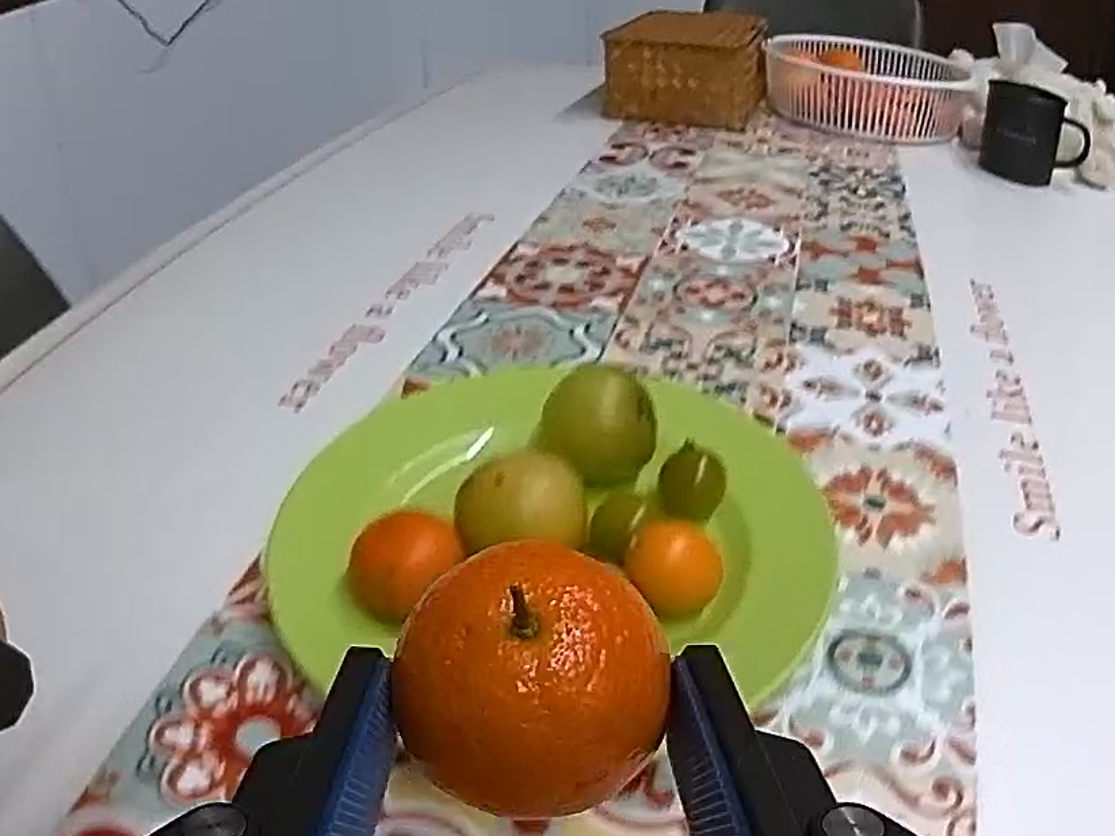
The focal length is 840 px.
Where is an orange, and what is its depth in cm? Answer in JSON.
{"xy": [530, 670], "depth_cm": 9.9}
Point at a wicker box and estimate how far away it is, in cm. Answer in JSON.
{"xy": [672, 64], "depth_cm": 80.0}
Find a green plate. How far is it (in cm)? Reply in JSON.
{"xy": [409, 455], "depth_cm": 36.5}
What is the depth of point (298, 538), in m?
0.32
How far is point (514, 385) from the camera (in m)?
0.40
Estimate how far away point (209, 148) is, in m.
1.29
